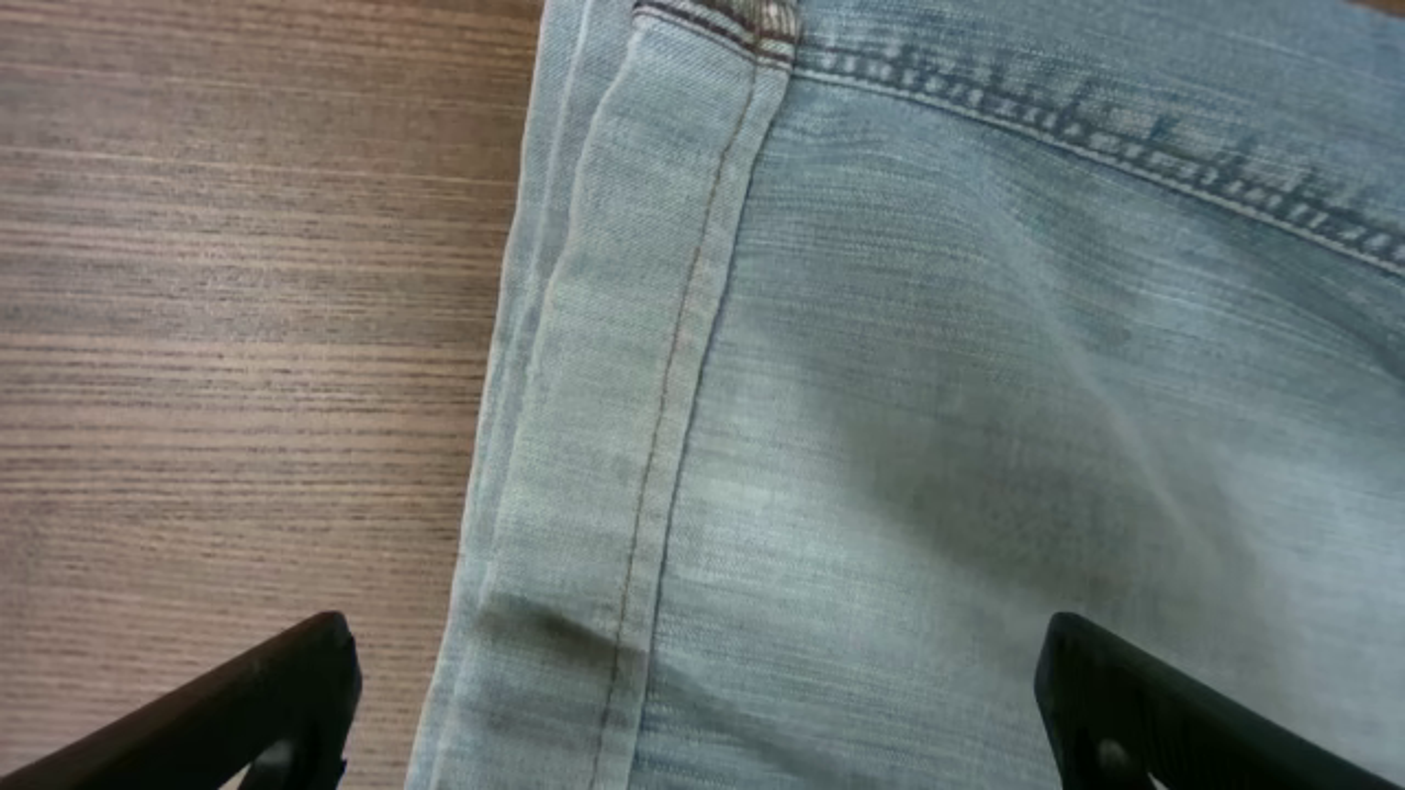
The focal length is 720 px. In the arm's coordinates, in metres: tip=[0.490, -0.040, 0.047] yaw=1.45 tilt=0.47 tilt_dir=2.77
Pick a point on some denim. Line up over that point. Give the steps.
Denim: at (949, 363)
Where the gripper would land: (664, 553)
Offset right in the picture ≈ 0.064 m
Offset up in the picture ≈ 0.042 m
Picture right, in the arm's axes = (cos(yaw), sin(yaw)) = (cos(1.45), sin(1.45)) = (0.121, 0.993)
Picture up, in the arm's axes = (-sin(yaw), cos(yaw)) = (-0.993, 0.121)
Move = offset right × picture right + offset up × picture up = 0.064 × (0.121, 0.993) + 0.042 × (-0.993, 0.121) = (-0.034, 0.069) m
Goal = tip + move = (0.490, -0.040) + (-0.034, 0.069) = (0.456, 0.029) m
Distance to move = √((-0.034)² + 0.069²) = 0.077 m
Lined up to begin with (within 0.02 m)? 0.077 ≥ 0.02, so no
